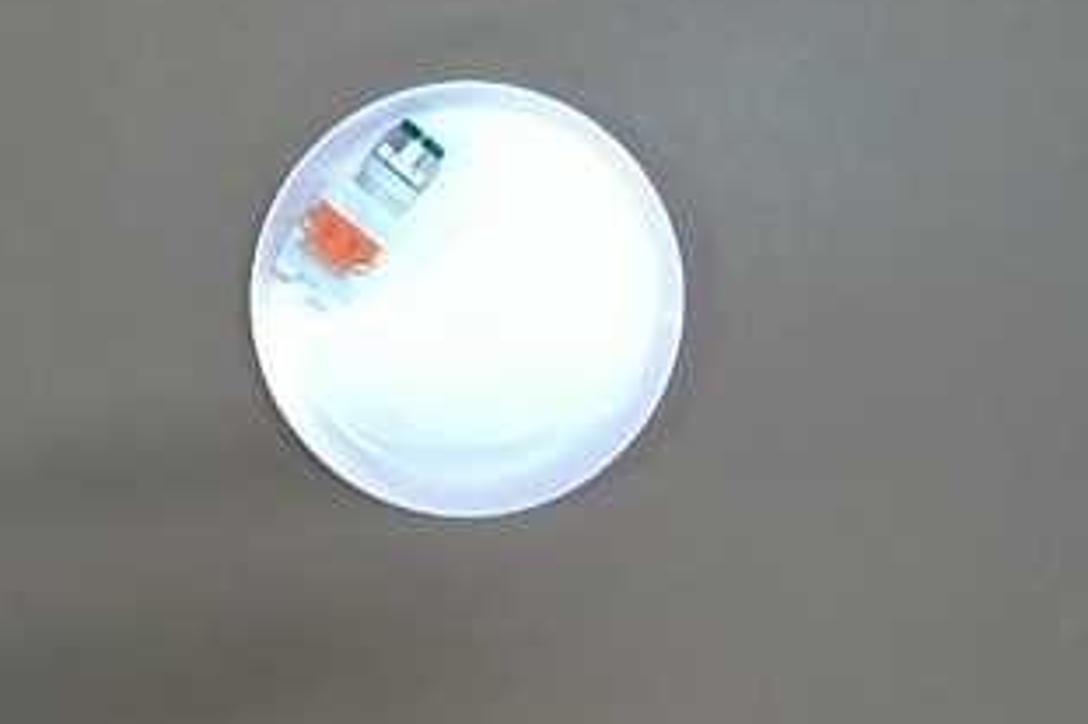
What's the depth of the white plate in this frame?
1: 29.6 centimetres 2: 59.6 centimetres
Answer: 2
the white plate, width
1: 61.7 centimetres 2: 18.3 centimetres 3: 27.4 centimetres 4: 41.1 centimetres
Answer: 2
